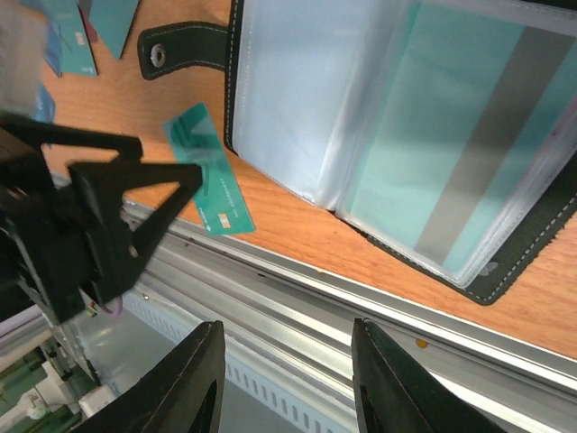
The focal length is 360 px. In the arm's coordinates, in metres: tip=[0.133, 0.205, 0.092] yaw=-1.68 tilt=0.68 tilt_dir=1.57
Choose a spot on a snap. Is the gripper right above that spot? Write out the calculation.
Snap: pixel (159, 56)
Spot straight below the gripper: (402, 226)
Offset right in the picture ≈ -0.112 m
Offset up in the picture ≈ 0.060 m
Picture right, in the arm's axes = (cos(yaw), sin(yaw)) = (cos(-1.68), sin(-1.68)) = (-0.109, -0.994)
Picture up, in the arm's axes = (-sin(yaw), cos(yaw)) = (0.994, -0.109)
Move = offset right · picture right + offset up · picture up = -0.112 · (-0.109, -0.994) + 0.060 · (0.994, -0.109) = (0.072, 0.105) m
New position = tip + move = (0.133, 0.205) + (0.072, 0.105) = (0.205, 0.310) m
Distance to move = √(0.072² + 0.105²) = 0.127 m
Lined up (within 0.02 m)? 0.127 ≥ 0.02, so no
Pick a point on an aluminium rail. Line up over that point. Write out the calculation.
Aluminium rail: pixel (297, 306)
Spot straight below the gripper: (402, 226)
Offset right in the picture ≈ -0.063 m
Offset up in the picture ≈ -0.093 m
Picture right, in the arm's axes = (cos(yaw), sin(yaw)) = (cos(-1.68), sin(-1.68)) = (-0.109, -0.994)
Picture up, in the arm's axes = (-sin(yaw), cos(yaw)) = (0.994, -0.109)
Move = offset right · picture right + offset up · picture up = -0.063 · (-0.109, -0.994) + (-0.093) · (0.994, -0.109) = (-0.086, 0.073) m
New position = tip + move = (0.133, 0.205) + (-0.086, 0.073) = (0.047, 0.278) m
Distance to move = √((-0.086)² + 0.073²) = 0.113 m
Already lined up (within 0.02 m)? 0.113 ≥ 0.02, so no
